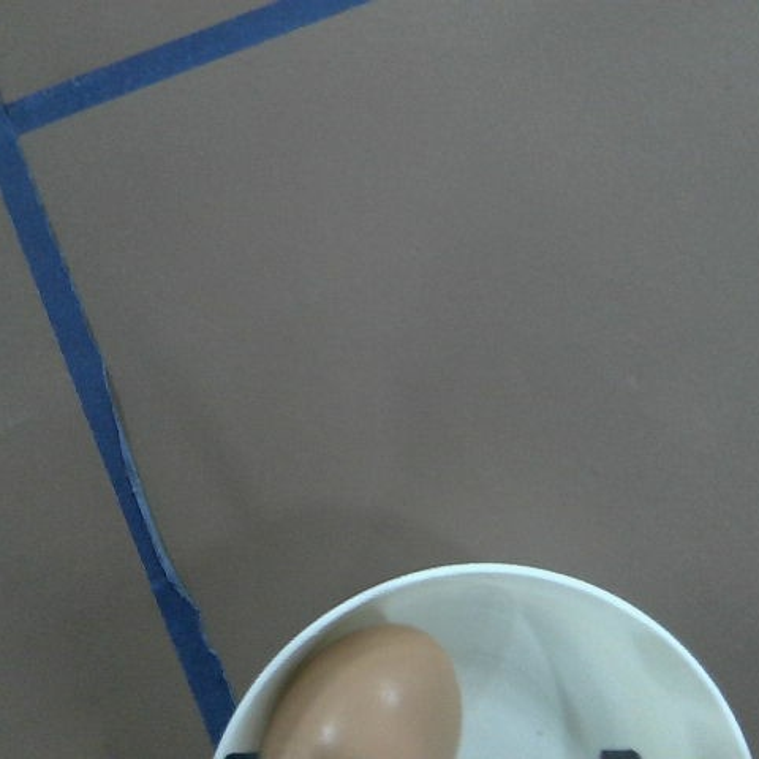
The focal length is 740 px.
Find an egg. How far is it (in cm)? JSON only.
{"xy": [369, 696], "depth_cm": 16.5}
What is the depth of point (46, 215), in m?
0.209
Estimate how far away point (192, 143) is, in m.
0.212
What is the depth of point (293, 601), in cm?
20.4
